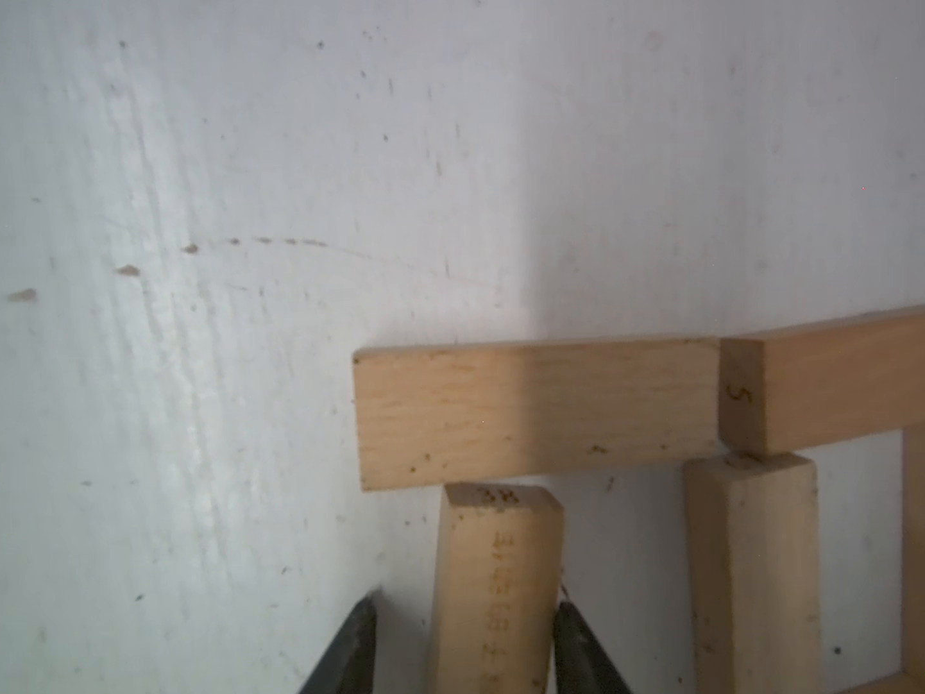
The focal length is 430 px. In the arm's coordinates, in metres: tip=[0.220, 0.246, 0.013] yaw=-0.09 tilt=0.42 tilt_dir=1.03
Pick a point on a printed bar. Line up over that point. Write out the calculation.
Printed bar: pixel (492, 533)
Where the gripper would land: (458, 630)
Offset right in the image ≈ 0.005 m
Offset up in the image ≈ 0.025 m
Image right, in the arm's axes = (cos(yaw), sin(yaw)) = (cos(-0.09), sin(-0.09)) = (0.996, -0.090)
Image up, in the arm's axes = (-sin(yaw), cos(yaw)) = (0.090, 0.996)
Move = offset right × image right + offset up × image up = 0.005 × (0.996, -0.090) + 0.025 × (0.090, 0.996) = (0.007, 0.024) m
Target = tip + move = (0.220, 0.246) + (0.007, 0.024) = (0.227, 0.270) m
Distance to move = √(0.007² + 0.024²) = 0.025 m
Already lined up (within 0.02 m)? 0.025 ≥ 0.02, so no
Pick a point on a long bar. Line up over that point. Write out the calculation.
Long bar: pixel (535, 413)
Where the gripper would land: (458, 630)
Offset right in the image ≈ 0.014 m
Offset up in the image ≈ 0.046 m
Image right, in the arm's axes = (cos(yaw), sin(yaw)) = (cos(-0.09), sin(-0.09)) = (0.996, -0.090)
Image up, in the arm's axes = (-sin(yaw), cos(yaw)) = (0.090, 0.996)
Move = offset right × image right + offset up × image up = 0.014 × (0.996, -0.090) + 0.046 × (0.090, 0.996) = (0.018, 0.045) m
Target = tip + move = (0.220, 0.246) + (0.018, 0.045) = (0.238, 0.291) m
Distance to move = √(0.018² + 0.045²) = 0.048 m
Already lined up (within 0.02 m)? 0.048 ≥ 0.02, so no
